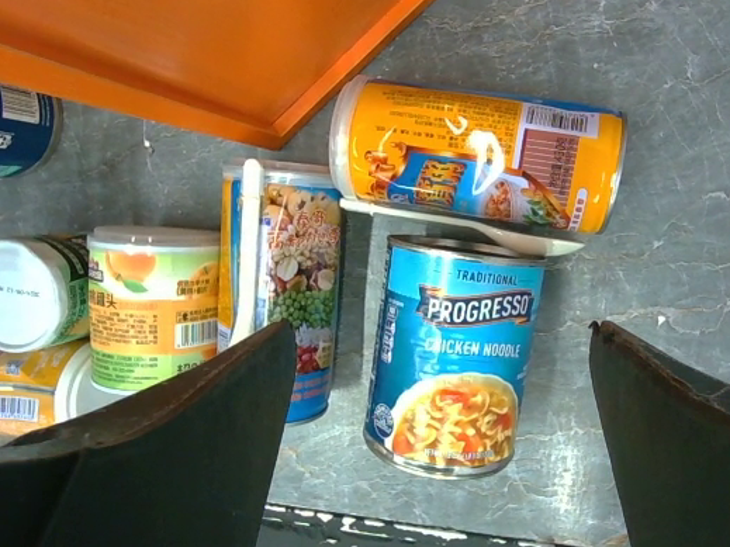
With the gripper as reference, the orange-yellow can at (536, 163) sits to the right.
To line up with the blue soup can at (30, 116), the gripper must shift left.
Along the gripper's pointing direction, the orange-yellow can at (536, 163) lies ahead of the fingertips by five inches.
